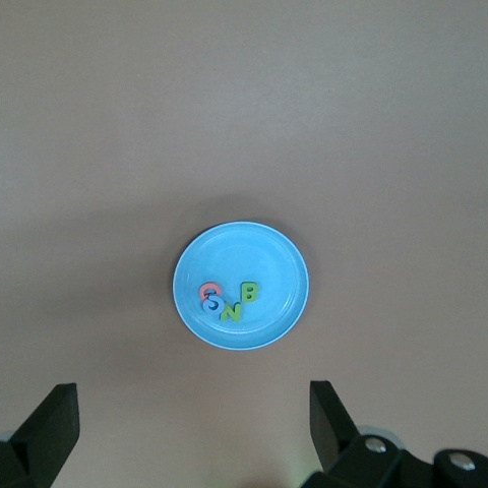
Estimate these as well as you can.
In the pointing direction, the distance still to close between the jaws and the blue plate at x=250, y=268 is four hundred twenty-three millimetres.
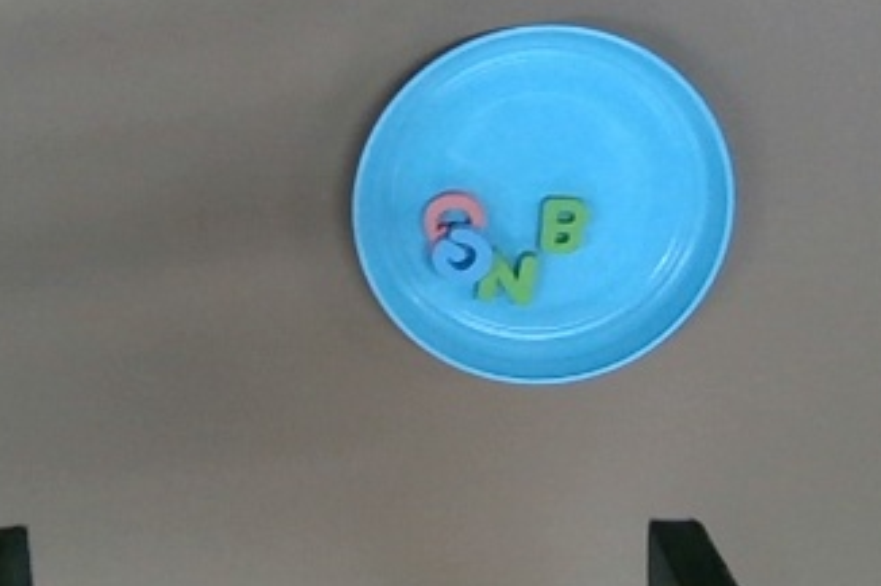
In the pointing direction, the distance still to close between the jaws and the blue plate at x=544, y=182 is three hundred ninety-nine millimetres.
